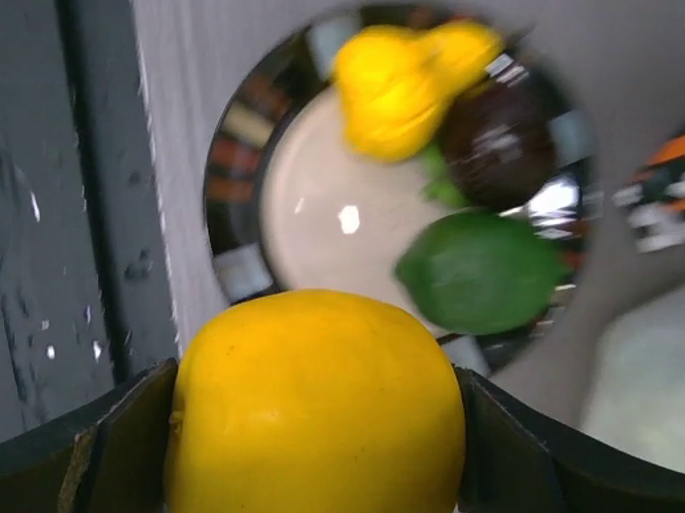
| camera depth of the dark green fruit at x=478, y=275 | 260 mm. |
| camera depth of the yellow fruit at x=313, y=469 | 106 mm. |
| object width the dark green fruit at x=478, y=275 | 73 mm. |
